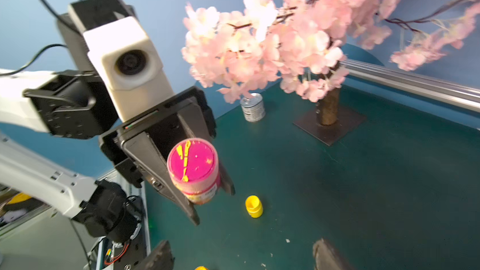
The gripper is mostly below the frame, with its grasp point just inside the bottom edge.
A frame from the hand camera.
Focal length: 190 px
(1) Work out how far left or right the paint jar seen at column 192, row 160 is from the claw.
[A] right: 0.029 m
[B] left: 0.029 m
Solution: [B] left: 0.029 m
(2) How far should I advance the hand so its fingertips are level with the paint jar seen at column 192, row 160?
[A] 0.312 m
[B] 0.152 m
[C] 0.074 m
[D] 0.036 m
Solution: [D] 0.036 m
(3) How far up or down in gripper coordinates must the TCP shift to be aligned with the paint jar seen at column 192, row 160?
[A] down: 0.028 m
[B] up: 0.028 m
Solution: [B] up: 0.028 m
